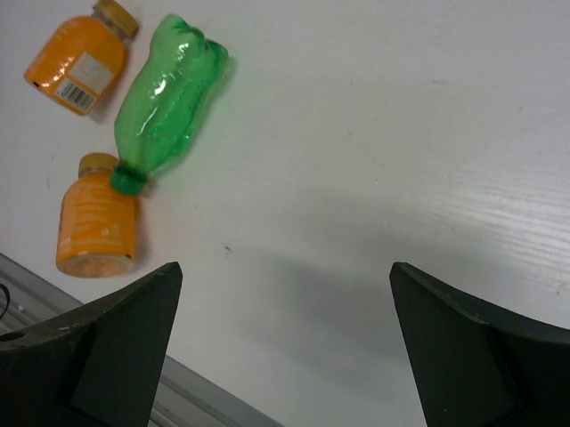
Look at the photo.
Moving your eyes downward from the top of the picture, which do you hit first: the yellow cap at (129, 26) or the green plastic bottle at (158, 120)?
The yellow cap.

Which side of the image centre is crowded by the yellow cap at (129, 26), left or right?
Left.

If this photo were cropped to just its left half, would most of the yellow cap at (129, 26) survive the crop?
Yes.

If the image were mirrored left to right before planning, on which side, right or left, would the green plastic bottle at (158, 120) appear?
Right.

Which side, left or right, should the arm veer to avoid clipping the green plastic bottle at (158, 120)?
Right.

